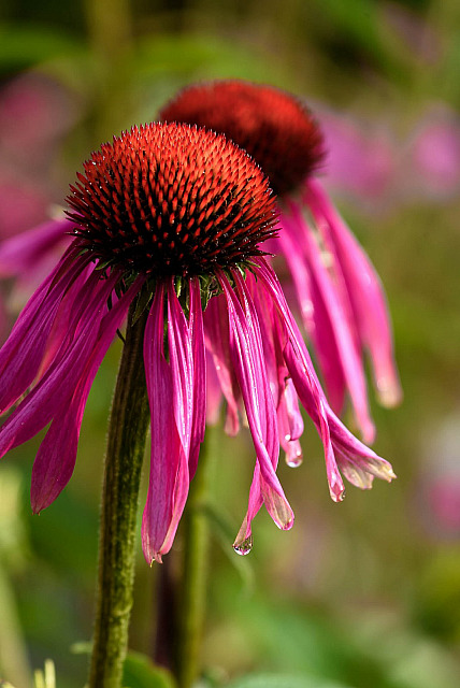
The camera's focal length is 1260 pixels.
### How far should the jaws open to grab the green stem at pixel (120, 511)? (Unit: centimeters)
about 0.6 cm

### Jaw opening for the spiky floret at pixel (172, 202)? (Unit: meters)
about 0.035 m

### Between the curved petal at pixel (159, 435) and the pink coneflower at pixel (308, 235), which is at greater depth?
the pink coneflower

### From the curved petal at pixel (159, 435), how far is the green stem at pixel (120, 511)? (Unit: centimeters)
about 1.7 cm

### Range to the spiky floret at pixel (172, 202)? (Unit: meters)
about 0.213 m

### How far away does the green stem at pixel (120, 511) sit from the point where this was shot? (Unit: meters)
about 0.201 m

